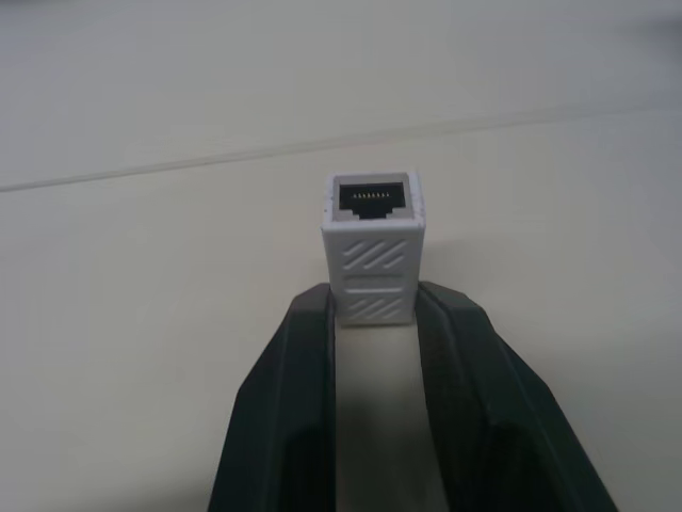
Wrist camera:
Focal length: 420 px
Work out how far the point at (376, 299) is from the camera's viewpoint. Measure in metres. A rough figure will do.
0.10 metres.
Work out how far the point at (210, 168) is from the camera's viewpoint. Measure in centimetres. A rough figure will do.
17 centimetres.
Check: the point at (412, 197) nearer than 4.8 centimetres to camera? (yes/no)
No.
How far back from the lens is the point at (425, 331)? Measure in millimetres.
87 millimetres.
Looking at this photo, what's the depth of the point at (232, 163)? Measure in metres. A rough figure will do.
0.17 metres.
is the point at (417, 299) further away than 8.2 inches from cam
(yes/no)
No.
